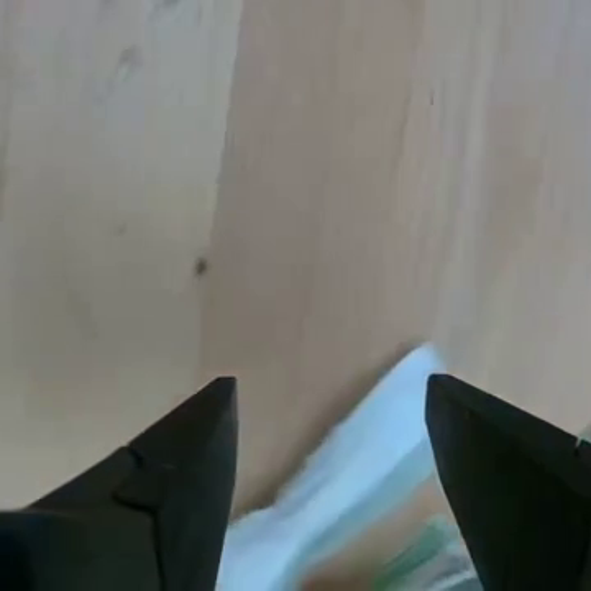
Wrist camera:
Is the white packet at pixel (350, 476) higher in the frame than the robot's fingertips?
No.
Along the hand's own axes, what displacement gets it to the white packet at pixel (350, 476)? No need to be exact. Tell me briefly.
1 cm right, 4 cm down and 3 cm forward, gripper frame.
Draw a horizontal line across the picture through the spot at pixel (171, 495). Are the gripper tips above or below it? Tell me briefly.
In the picture, the gripper tips are above the spot at pixel (171, 495).
